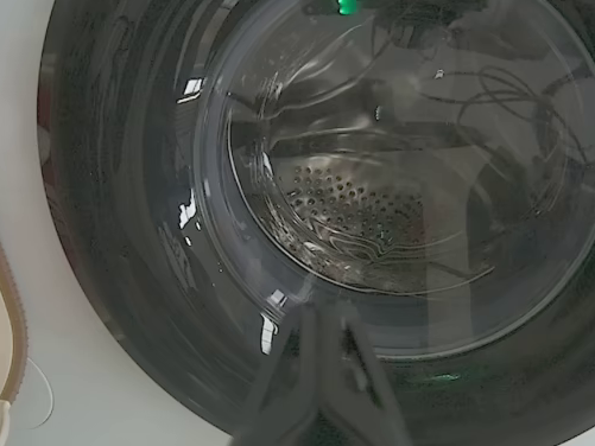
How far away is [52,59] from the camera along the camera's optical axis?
0.37 m

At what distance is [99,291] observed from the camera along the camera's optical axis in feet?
1.40

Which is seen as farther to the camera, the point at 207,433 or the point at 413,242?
the point at 207,433

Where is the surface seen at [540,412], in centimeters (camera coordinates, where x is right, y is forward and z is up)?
(17.8, 41.2, -13.9)

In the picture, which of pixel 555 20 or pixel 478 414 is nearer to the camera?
pixel 555 20

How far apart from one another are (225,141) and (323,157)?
0.07 metres

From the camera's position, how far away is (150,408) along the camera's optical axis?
51.9 centimetres

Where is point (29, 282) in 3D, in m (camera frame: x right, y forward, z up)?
(-0.219, 0.485, -0.049)

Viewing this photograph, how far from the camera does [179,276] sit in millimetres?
426

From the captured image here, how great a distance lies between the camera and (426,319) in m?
0.44

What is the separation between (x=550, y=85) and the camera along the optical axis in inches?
14.13

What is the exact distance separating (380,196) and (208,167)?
0.426ft

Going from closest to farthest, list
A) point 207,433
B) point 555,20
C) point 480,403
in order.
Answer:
point 555,20, point 480,403, point 207,433

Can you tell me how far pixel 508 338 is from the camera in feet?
1.37

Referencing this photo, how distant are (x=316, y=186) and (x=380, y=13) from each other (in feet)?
0.43

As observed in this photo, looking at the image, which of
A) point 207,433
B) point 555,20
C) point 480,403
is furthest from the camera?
point 207,433

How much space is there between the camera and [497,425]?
42.3cm

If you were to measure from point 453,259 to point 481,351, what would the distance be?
7.2 centimetres

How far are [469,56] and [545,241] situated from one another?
0.460 ft

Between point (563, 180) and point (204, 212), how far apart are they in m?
0.26

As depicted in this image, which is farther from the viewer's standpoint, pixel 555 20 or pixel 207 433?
pixel 207 433

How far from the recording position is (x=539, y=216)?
0.39 metres

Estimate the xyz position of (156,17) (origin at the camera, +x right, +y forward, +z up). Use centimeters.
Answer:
(-8.6, 35.4, 12.5)
